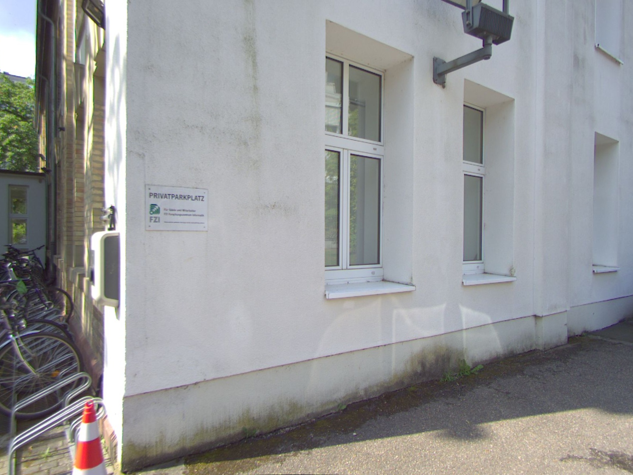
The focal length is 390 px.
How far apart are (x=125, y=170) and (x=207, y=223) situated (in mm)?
4487

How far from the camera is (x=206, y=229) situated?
11.0ft

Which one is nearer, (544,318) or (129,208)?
(544,318)

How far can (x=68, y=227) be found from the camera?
48.7ft

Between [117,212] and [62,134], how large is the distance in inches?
615

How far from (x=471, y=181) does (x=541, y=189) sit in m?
1.77

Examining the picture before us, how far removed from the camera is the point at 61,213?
14716 mm

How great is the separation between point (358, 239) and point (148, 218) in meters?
3.33

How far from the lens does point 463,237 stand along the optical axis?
4513 mm

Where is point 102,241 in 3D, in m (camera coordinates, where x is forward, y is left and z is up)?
(8.91, 5.02, -0.09)

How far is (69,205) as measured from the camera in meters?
14.8

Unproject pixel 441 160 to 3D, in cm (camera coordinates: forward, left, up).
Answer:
(455, -143, 85)

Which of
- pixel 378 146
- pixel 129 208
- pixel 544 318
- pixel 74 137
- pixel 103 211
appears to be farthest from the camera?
pixel 74 137

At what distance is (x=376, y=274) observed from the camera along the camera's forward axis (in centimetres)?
366

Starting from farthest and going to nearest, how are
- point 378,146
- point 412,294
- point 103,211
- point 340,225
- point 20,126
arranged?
1. point 20,126
2. point 103,211
3. point 412,294
4. point 378,146
5. point 340,225

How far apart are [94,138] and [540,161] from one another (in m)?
10.1

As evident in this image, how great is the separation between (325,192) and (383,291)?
110 cm

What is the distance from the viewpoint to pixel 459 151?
4.47 meters

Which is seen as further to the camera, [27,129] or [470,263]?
[27,129]

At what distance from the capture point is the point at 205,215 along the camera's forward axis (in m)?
3.40

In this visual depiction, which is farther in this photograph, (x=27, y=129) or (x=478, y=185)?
(x=27, y=129)

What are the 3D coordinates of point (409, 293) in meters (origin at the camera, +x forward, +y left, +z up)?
(3.91, -0.92, -0.53)

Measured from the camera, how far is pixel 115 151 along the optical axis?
699cm
